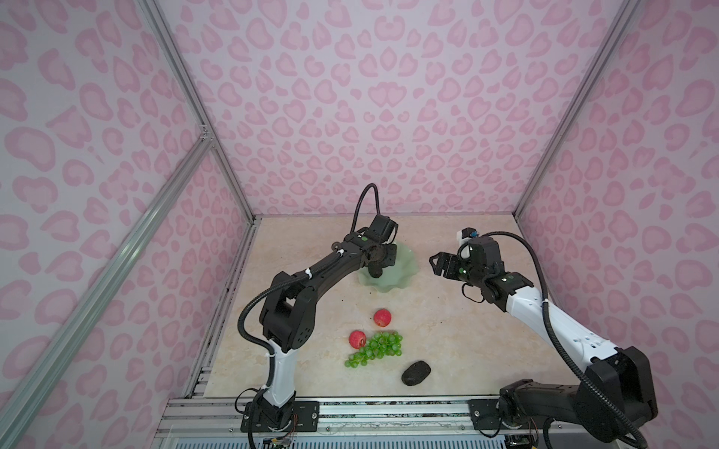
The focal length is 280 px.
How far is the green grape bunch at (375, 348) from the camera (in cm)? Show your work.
True span ≈ 16.9 cm
Opposite edges: (348, 356), (402, 340)
Span in the image = √((402 − 348)² + (356 − 340)²) = 56 px
Depth = focal length × true span ÷ span in the image = 280 × 16.9 ÷ 56 = 84.5 cm
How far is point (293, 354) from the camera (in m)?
0.58
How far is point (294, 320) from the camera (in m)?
0.51
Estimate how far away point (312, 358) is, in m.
0.86
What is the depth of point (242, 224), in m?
1.23
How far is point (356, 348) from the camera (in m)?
0.84
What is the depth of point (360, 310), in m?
0.95
